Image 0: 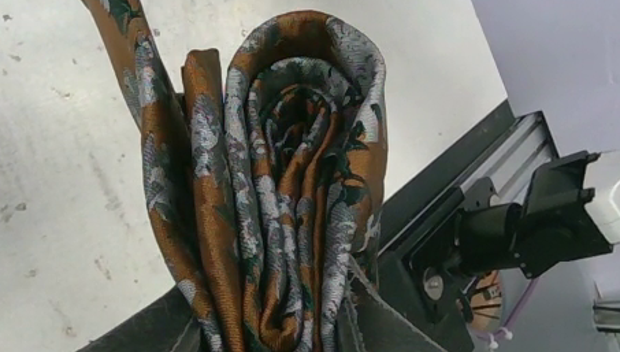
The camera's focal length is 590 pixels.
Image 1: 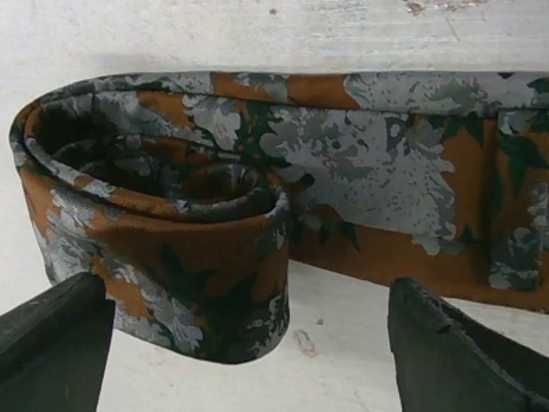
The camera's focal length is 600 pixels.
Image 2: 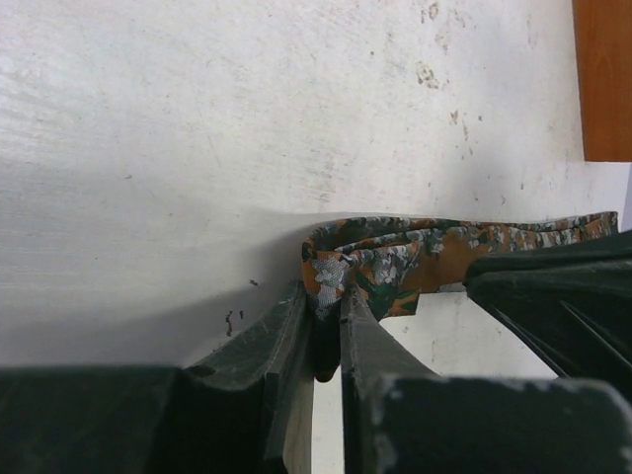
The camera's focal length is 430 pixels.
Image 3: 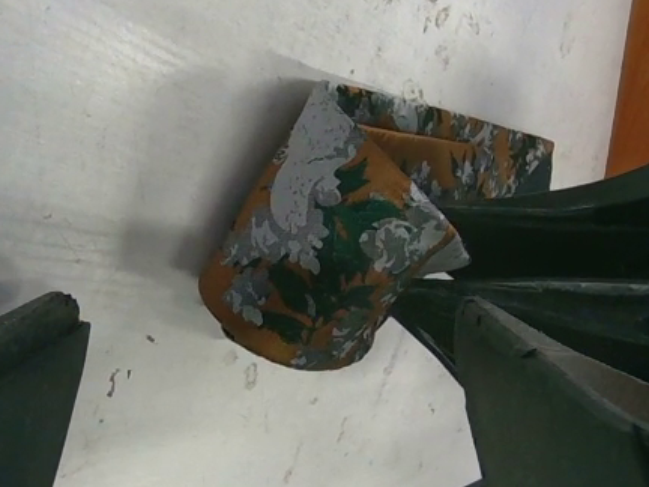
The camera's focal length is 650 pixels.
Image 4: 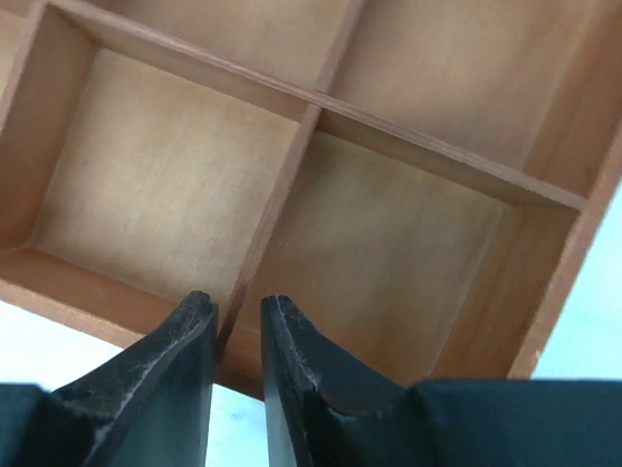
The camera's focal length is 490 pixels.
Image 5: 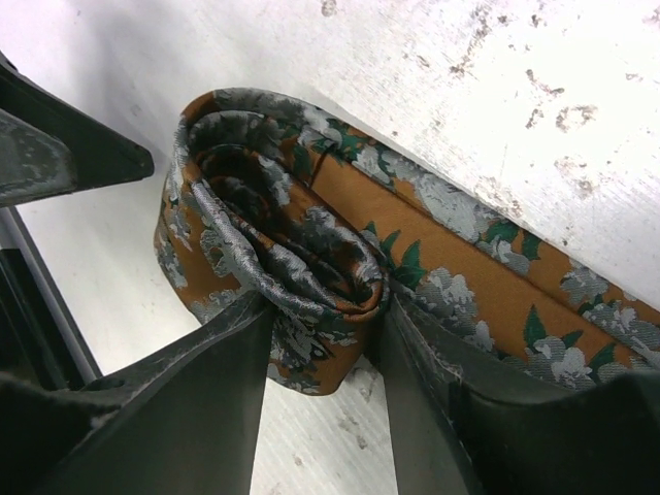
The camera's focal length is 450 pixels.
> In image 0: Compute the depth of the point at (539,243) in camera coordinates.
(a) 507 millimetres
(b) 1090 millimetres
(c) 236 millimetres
a
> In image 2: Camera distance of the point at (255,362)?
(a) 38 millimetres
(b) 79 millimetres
b
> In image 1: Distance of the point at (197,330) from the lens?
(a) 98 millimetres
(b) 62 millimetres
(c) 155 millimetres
c
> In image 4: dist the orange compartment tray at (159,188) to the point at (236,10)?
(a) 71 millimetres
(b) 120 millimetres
a
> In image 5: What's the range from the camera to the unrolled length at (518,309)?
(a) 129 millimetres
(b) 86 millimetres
a
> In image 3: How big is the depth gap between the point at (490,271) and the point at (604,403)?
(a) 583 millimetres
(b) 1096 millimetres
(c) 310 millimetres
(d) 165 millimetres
d
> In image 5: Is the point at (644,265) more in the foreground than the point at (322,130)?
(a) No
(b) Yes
b
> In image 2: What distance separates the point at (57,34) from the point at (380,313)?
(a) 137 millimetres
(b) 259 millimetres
a
